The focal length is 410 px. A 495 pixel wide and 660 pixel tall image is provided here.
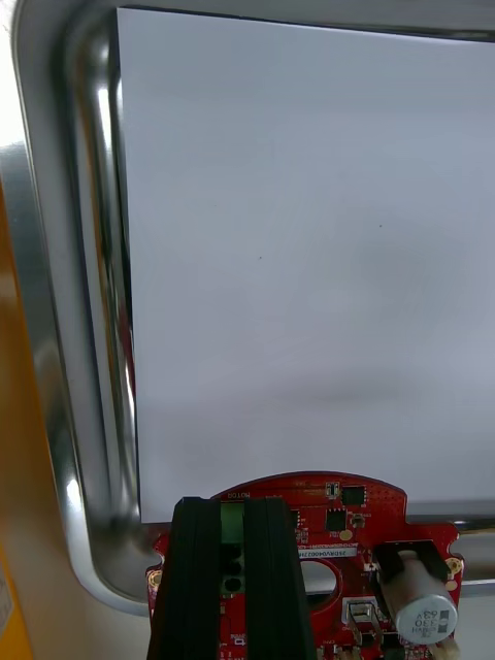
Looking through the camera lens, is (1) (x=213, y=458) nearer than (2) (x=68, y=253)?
No

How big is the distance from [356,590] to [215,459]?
0.09 meters

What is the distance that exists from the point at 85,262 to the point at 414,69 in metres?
0.14

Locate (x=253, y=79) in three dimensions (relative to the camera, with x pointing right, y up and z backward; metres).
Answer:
(0.005, 0.081, -0.136)

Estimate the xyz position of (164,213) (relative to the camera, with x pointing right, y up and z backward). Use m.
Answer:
(-0.027, 0.039, -0.150)

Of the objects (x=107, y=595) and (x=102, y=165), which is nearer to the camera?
(x=102, y=165)

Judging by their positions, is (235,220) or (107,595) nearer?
(235,220)

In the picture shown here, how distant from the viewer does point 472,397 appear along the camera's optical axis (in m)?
0.19

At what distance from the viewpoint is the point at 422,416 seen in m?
0.19

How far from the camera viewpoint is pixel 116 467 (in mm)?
182

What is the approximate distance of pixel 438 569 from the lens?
113 mm

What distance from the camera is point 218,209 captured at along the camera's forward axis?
151 millimetres

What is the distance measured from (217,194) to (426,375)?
123mm

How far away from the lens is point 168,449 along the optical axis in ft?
0.61

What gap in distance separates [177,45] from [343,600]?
18.0 cm

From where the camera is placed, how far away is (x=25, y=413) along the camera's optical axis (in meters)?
0.18

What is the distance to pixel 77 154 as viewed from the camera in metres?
0.13
